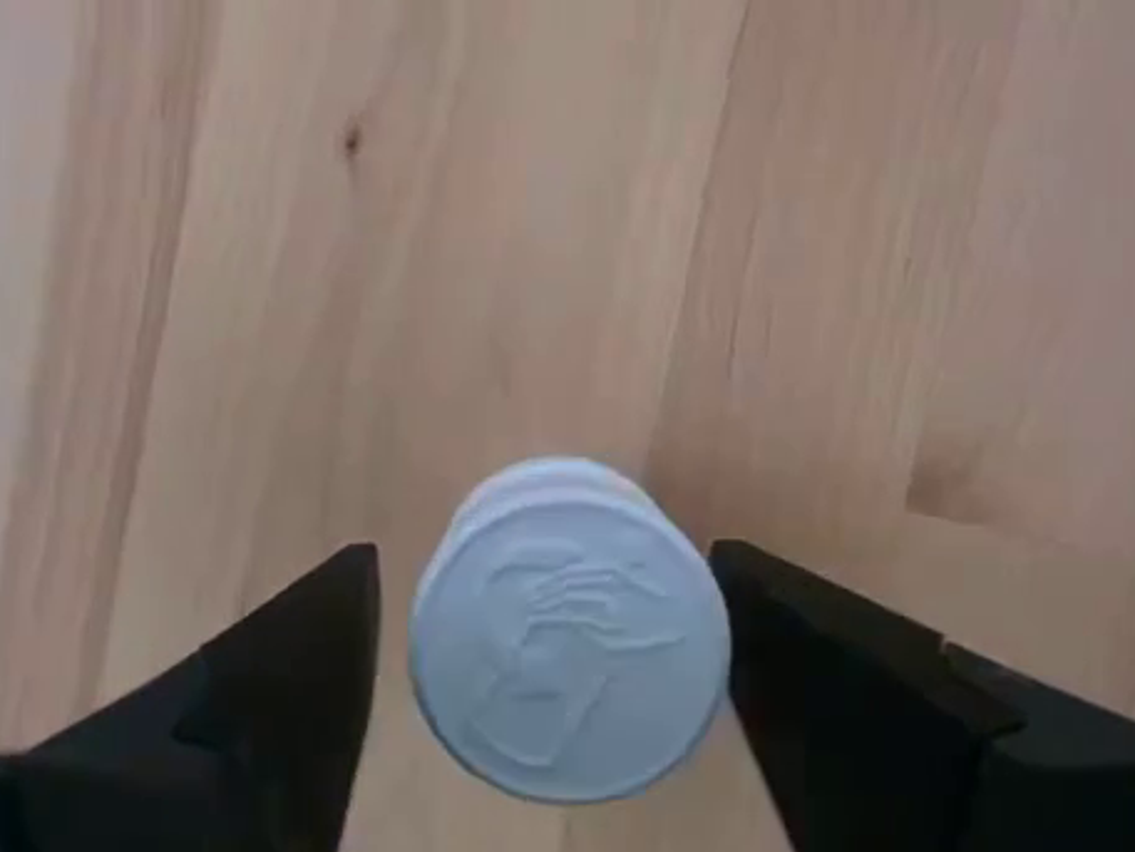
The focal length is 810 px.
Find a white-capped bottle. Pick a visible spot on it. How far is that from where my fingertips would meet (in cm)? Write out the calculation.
Where the fingertips would meet: at (569, 586), depth ≈ 10.9 cm
White-capped bottle: at (567, 629), depth ≈ 8.4 cm
Forward = object depth − fingertip depth = 8.4 − 10.9 = -2.5 cm
Right of the fingertips ≈ -0.3 cm
Down from the fingertips ≈ 0.0 cm
Total distance = √(forward² + right² + down²) = √((-2.5)² + (-0.3)² + 0.0²) = 2.5 cm
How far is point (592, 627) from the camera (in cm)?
8.4
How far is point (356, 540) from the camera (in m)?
0.146
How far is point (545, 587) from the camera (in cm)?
8.4
